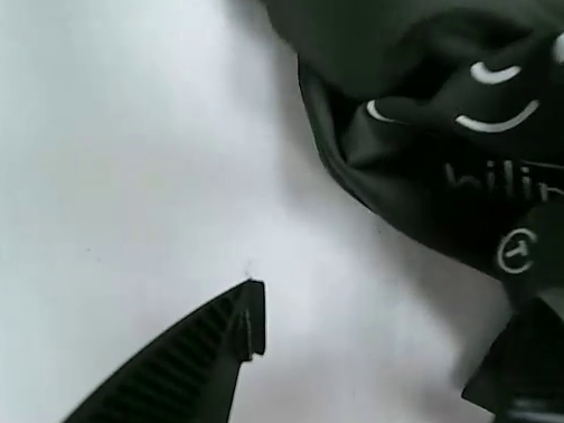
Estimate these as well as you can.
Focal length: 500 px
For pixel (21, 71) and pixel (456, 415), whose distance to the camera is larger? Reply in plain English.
The farther one is pixel (21, 71).

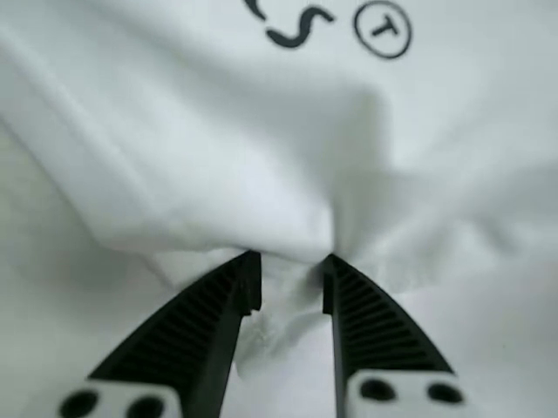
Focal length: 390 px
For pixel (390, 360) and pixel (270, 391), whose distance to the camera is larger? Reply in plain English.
The farther one is pixel (270, 391).

